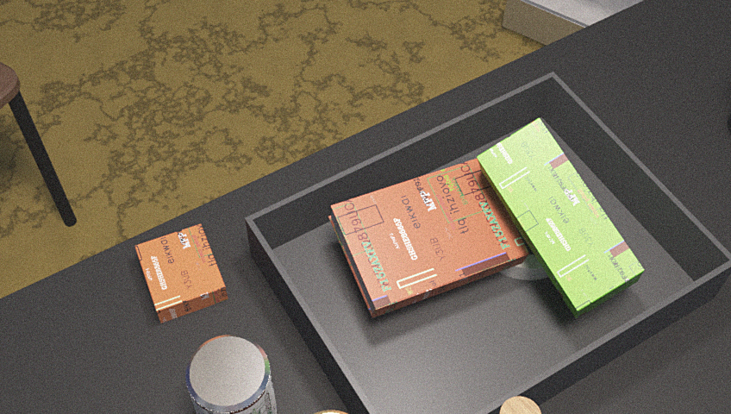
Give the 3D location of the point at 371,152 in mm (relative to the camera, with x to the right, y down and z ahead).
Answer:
(8, -65, 1080)

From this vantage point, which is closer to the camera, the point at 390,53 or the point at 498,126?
the point at 498,126

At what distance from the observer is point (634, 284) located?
3.211ft

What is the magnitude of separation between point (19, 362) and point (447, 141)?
0.51 m

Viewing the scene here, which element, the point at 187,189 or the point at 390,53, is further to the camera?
the point at 390,53

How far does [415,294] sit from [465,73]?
146.7cm

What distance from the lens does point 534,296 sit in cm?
96.9

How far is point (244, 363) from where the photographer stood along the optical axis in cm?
80.4

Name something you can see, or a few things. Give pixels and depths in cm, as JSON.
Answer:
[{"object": "box", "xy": [181, 272], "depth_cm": 95.1}, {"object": "book", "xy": [426, 236], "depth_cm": 93.2}]

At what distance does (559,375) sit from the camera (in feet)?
2.81

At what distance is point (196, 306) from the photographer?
3.113 ft

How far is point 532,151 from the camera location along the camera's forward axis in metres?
0.92

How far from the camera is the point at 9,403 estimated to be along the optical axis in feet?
2.94

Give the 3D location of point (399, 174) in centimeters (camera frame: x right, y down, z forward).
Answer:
(3.8, -3.6, 102.7)

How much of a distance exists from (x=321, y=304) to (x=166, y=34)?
61.96 inches

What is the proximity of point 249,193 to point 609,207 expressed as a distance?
1.345ft

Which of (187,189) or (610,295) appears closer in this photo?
(610,295)

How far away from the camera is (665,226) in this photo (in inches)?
38.71
